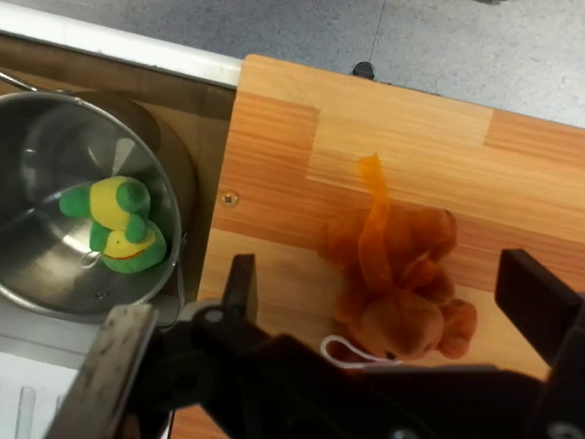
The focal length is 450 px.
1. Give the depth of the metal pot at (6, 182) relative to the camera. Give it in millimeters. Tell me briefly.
The range from the camera to the metal pot at (6, 182) is 282 mm.
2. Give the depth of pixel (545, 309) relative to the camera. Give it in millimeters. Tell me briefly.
The range from the camera to pixel (545, 309) is 129 mm.
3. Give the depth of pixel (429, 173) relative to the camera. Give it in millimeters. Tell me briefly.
The range from the camera to pixel (429, 173) is 203 mm.
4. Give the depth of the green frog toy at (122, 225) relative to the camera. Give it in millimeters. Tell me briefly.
The range from the camera to the green frog toy at (122, 225) is 284 mm.
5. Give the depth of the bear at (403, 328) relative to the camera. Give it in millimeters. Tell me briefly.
The range from the camera to the bear at (403, 328) is 184 mm.
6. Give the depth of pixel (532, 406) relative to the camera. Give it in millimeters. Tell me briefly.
The range from the camera to pixel (532, 406) is 75 mm.
